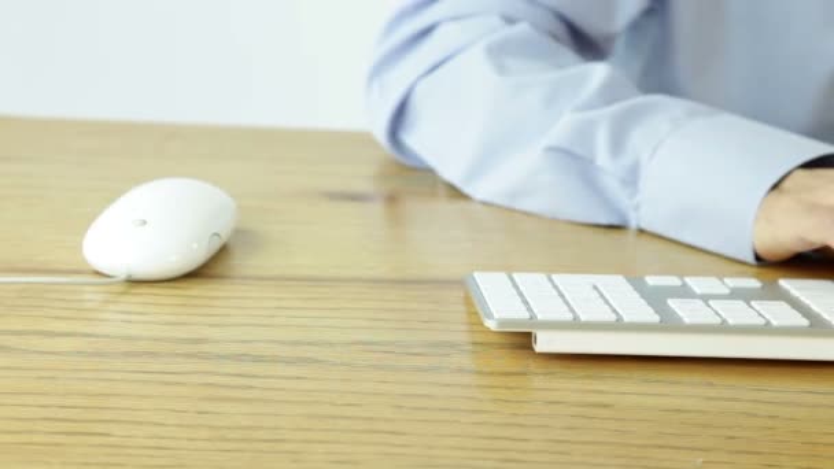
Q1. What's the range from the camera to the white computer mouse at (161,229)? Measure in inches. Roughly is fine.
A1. 32

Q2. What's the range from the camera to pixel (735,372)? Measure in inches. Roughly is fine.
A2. 28

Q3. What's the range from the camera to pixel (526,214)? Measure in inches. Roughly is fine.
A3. 40

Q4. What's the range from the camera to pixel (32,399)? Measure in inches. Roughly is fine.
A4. 26

